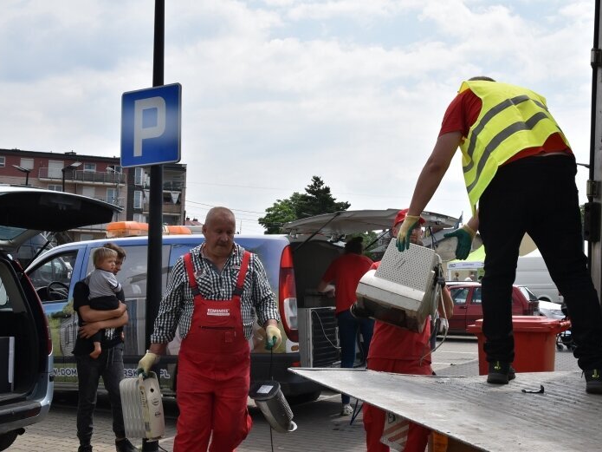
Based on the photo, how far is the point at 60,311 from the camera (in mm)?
9017

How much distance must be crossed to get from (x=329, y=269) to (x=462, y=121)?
222 inches

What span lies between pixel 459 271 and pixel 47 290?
37850 millimetres

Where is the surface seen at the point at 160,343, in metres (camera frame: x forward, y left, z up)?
(5.15, 0.90, -0.76)

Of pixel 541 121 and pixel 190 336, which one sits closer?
pixel 541 121

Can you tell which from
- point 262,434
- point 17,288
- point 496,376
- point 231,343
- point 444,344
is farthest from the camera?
point 444,344

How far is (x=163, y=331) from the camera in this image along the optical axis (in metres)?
5.09

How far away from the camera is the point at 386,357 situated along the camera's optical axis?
16.0 feet

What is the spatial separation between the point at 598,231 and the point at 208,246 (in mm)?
2314

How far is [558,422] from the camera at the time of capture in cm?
269

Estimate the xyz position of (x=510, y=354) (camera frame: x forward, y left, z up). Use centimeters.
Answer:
(373, -98, -60)

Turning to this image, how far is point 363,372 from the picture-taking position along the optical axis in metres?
3.56

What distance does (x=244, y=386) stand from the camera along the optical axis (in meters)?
4.86

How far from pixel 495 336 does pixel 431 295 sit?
1.29ft

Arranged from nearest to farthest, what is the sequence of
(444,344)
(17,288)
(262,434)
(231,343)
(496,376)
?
1. (496,376)
2. (231,343)
3. (17,288)
4. (262,434)
5. (444,344)

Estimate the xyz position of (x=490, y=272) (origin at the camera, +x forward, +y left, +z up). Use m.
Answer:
(3.69, -0.88, -0.22)

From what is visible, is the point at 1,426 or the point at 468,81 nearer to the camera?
the point at 468,81

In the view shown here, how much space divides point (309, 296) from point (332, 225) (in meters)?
0.91

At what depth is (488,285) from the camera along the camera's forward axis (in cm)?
372

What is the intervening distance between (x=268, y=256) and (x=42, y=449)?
2811mm

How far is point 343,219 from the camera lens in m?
8.79

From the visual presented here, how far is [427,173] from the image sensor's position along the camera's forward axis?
149 inches

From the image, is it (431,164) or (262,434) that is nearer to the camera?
(431,164)
